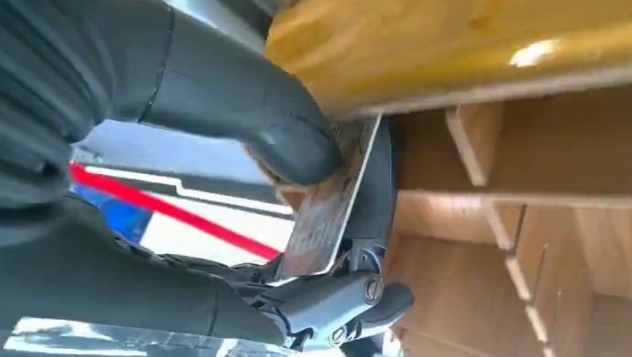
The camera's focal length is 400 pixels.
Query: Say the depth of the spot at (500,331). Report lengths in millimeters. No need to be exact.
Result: 213
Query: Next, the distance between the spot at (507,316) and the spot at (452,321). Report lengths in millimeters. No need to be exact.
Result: 32
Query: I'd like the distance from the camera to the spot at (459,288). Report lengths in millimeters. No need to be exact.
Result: 238
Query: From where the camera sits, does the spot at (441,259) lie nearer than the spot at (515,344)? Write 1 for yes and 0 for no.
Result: 0
